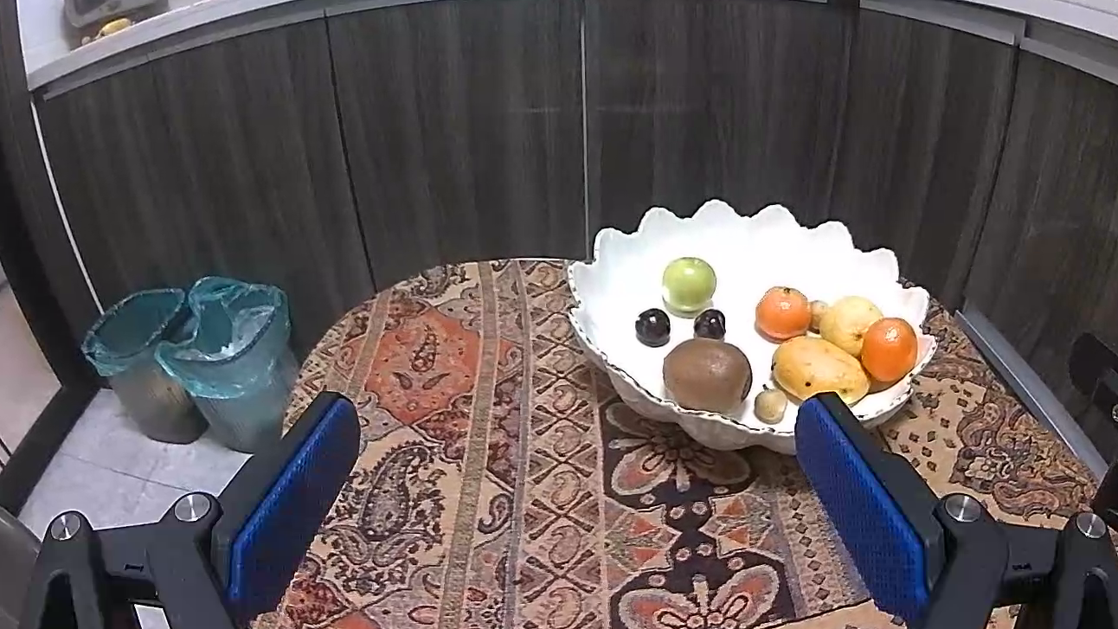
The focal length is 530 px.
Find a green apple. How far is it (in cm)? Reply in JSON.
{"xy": [688, 285], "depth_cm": 43.6}
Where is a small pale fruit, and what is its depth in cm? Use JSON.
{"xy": [770, 404], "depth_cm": 33.8}
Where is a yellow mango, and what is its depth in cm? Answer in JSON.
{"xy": [818, 367], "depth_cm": 33.8}
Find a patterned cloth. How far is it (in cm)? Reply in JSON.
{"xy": [497, 488], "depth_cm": 30.5}
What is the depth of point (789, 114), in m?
0.822
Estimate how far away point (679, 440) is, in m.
0.339
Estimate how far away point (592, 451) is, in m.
0.333
